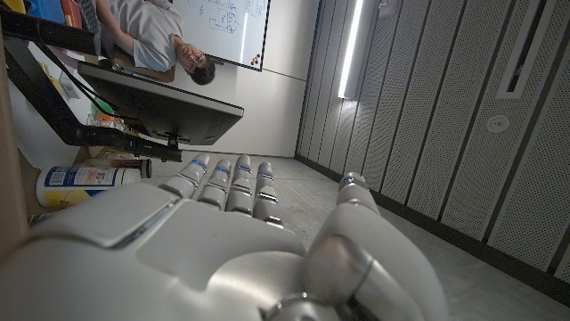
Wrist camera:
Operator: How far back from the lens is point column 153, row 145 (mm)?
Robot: 630 mm from the camera.
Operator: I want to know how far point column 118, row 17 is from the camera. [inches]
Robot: It's 45.3 in away.
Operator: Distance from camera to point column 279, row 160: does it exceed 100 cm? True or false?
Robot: true
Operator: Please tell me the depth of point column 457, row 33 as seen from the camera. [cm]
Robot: Roughly 108.9 cm from the viewpoint.
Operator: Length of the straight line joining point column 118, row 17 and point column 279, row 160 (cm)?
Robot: Around 167.4 cm, point to point.
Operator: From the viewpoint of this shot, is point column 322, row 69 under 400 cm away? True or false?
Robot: true
